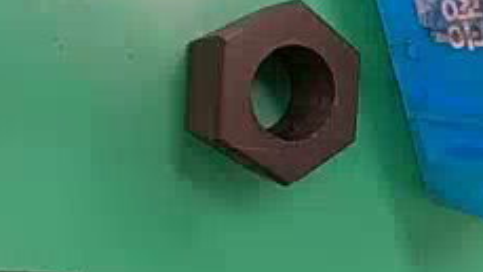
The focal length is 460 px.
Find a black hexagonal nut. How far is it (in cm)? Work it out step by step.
Position in the image: (283, 150)
Edge pixels: (271, 177), (277, 5)
Span in pixels = √((277 - 271)² + (177 - 5)²) = 172 px
Physical span ≈ 8.8 cm
Depth = focal length · physical span / span in pixels = 460 · 8.8 / 172 = 23.5 cm
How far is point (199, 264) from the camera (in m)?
0.267
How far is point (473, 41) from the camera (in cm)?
28.0
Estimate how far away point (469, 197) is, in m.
0.312
